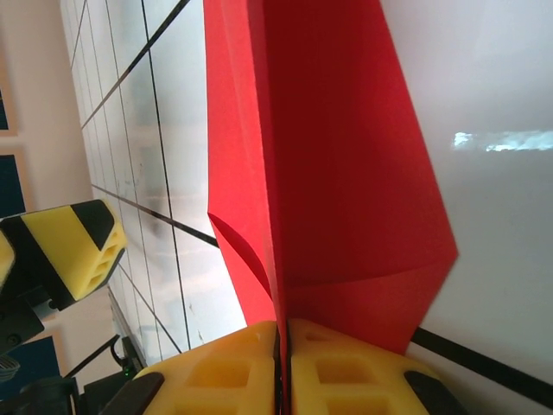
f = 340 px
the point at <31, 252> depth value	19.3 centimeters
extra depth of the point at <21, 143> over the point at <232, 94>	47.9 centimeters
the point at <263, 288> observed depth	11.7 centimeters
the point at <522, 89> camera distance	4.6 centimeters
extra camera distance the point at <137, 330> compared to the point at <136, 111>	18.5 centimeters
